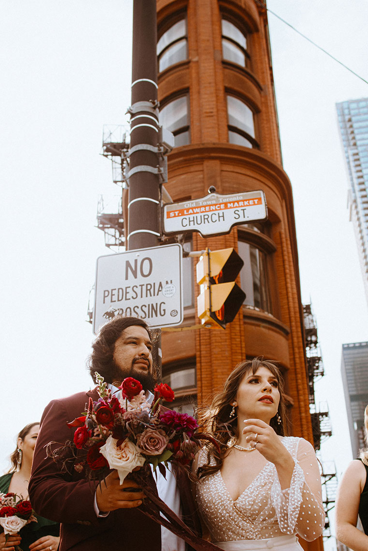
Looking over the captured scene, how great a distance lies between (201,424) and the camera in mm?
3509

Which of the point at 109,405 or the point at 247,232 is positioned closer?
the point at 109,405

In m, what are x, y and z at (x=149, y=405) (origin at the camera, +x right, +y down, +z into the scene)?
(-0.16, 0.58, 2.26)

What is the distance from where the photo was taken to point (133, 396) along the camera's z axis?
224 centimetres

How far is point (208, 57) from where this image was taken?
54.5 ft

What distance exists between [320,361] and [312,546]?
1906 centimetres

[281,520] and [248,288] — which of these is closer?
[281,520]

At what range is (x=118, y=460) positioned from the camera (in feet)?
6.60

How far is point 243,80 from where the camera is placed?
676 inches

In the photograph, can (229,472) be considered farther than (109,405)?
Yes

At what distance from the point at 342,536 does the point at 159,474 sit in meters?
1.77

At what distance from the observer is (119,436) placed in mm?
2084

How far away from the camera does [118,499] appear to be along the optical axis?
2076 millimetres

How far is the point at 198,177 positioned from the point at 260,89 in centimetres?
551

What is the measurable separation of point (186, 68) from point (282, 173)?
462cm

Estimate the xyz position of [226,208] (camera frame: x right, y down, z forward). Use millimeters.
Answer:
(519, -803, 6249)

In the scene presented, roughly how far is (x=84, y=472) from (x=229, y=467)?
0.98 meters

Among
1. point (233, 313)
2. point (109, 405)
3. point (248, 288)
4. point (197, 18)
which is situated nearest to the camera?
point (109, 405)

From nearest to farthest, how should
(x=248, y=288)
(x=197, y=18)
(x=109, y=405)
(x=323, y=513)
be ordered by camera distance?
(x=109, y=405), (x=323, y=513), (x=248, y=288), (x=197, y=18)

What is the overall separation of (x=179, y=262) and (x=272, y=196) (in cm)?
1133

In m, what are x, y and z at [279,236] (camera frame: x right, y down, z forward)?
(2.85, -1.13, 15.27)

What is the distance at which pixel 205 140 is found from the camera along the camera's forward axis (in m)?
15.1

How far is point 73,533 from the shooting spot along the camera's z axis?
7.65 ft
